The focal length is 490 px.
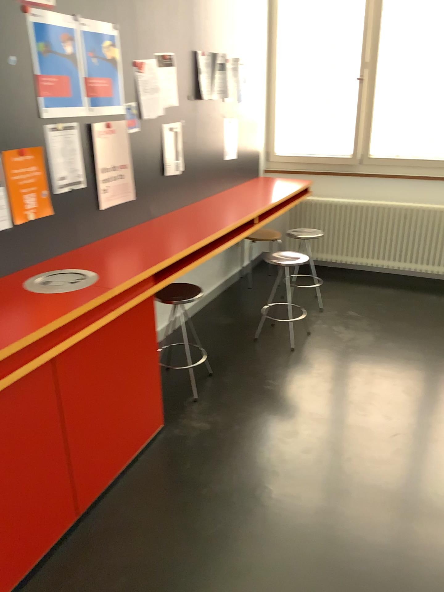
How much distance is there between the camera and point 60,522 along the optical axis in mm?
1846

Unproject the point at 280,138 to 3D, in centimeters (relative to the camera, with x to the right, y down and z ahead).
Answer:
(58, -149, 484)

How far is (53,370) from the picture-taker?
168 centimetres

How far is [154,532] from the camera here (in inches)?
75.2

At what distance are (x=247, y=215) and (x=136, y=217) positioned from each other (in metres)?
0.76

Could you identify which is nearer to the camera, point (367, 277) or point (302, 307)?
point (302, 307)

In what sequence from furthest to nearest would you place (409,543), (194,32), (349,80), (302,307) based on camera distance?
1. (349,80)
2. (302,307)
3. (194,32)
4. (409,543)

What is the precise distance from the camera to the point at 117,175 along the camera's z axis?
259 centimetres

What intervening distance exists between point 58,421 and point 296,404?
1380 mm

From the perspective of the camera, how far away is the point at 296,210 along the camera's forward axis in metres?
4.72

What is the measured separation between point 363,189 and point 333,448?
111 inches

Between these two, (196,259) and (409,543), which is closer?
(409,543)

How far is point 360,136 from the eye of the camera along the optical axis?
4.39 metres

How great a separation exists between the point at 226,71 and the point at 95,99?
1.56 m

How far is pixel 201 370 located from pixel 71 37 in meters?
1.88

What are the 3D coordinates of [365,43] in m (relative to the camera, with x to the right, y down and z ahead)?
(1.21, -2.06, 4.12)

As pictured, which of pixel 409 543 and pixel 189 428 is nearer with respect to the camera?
pixel 409 543

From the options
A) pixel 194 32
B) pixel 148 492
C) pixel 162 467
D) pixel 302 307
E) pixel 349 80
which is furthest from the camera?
pixel 349 80

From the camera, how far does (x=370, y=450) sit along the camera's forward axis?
2.32 meters

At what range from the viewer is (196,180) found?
3432 millimetres

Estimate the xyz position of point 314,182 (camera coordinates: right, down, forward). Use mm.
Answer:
(876, -1001, 4609)

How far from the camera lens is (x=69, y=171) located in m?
2.28

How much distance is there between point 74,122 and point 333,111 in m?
2.99
